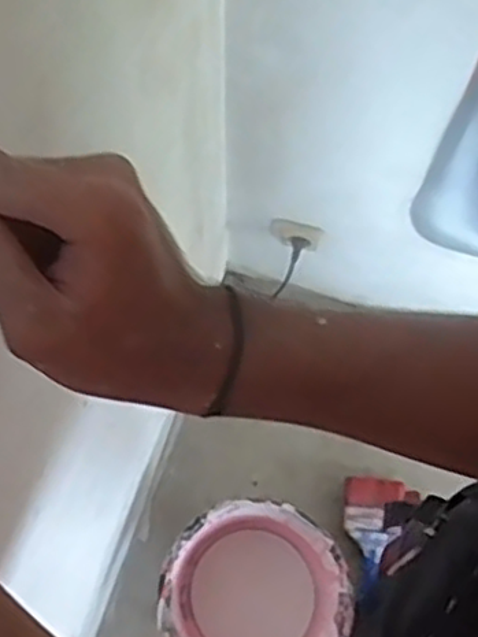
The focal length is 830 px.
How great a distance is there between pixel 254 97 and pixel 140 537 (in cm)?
81.9

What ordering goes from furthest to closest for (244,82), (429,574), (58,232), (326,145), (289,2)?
(326,145)
(244,82)
(289,2)
(429,574)
(58,232)

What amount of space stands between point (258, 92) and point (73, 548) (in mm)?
745

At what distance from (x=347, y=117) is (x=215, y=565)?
0.856m

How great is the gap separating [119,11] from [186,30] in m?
0.205

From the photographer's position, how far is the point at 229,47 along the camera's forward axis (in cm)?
89.0

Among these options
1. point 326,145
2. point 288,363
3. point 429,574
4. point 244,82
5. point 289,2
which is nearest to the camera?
point 288,363

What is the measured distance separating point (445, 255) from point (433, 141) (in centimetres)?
29.2

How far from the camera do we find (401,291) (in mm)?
1408

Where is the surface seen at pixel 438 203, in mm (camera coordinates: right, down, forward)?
(263, -154, 1105)

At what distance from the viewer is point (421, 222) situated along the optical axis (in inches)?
46.00

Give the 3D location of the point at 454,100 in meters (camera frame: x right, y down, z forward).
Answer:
(0.234, -0.238, 0.903)

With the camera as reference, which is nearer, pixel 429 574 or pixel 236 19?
pixel 429 574

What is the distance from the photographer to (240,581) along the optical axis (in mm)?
1481

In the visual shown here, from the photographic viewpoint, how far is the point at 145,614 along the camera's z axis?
1.449m

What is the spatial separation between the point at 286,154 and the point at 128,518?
0.626m

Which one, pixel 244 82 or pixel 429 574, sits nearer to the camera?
pixel 429 574

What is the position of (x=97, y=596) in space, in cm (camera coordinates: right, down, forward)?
(-21.9, 42.5, 130.7)

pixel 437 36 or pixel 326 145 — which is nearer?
pixel 437 36

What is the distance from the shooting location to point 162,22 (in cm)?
62.3

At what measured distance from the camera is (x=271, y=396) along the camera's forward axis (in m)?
0.356

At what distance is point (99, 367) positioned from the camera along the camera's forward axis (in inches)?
12.36

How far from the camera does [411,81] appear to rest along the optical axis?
88.5cm
